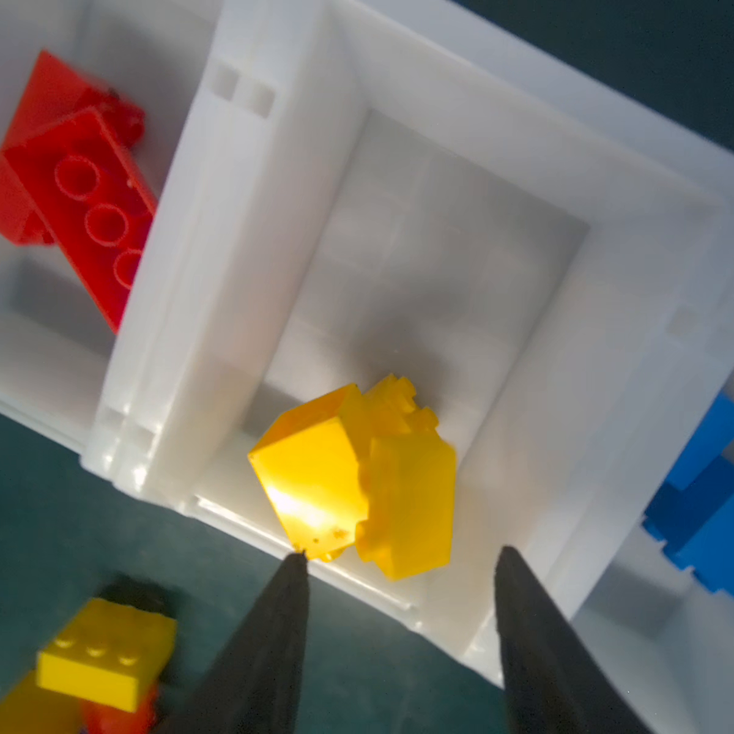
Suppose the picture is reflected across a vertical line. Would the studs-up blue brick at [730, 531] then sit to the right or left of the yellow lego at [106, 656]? left
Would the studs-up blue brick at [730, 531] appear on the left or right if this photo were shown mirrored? left
